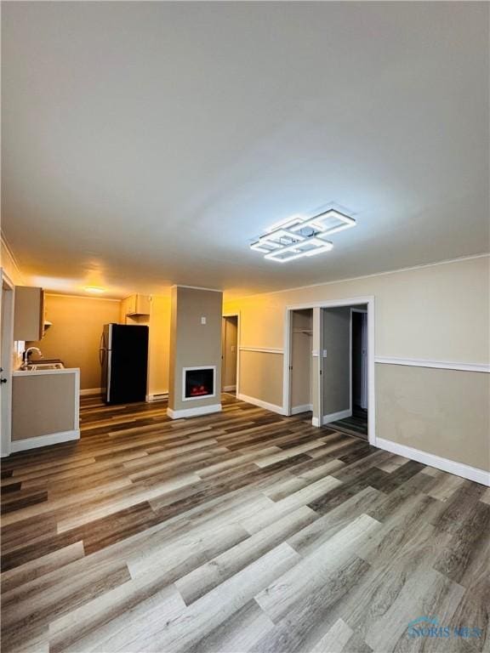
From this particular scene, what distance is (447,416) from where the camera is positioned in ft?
10.5

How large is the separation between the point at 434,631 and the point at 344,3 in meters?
2.72

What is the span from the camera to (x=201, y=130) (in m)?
1.25

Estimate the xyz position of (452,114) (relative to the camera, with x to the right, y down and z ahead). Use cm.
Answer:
(88, -89, 113)

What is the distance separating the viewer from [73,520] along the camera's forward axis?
2197 mm

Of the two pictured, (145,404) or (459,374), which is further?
(145,404)

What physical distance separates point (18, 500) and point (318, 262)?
3.94m

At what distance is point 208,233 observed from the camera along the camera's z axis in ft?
8.14

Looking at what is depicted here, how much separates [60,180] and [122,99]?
91cm

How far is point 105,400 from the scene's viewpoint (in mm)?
6055

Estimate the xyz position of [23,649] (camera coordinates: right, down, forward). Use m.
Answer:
(-1.07, 1.56, 1.30)

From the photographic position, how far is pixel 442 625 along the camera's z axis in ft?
4.80

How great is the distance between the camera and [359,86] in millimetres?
1016

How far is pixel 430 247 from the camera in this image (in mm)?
2754

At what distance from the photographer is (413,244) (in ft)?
8.80

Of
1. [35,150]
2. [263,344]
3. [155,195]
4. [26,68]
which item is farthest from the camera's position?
[263,344]

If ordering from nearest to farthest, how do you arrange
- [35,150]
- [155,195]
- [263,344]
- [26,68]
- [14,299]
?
[26,68], [35,150], [155,195], [14,299], [263,344]

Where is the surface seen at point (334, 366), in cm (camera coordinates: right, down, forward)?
(165, 73, 496)

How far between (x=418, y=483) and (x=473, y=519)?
57cm

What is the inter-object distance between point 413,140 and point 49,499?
12.4 feet

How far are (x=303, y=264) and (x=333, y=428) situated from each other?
282 centimetres

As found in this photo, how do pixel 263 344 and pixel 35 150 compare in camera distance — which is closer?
pixel 35 150

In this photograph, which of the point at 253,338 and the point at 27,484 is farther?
the point at 253,338
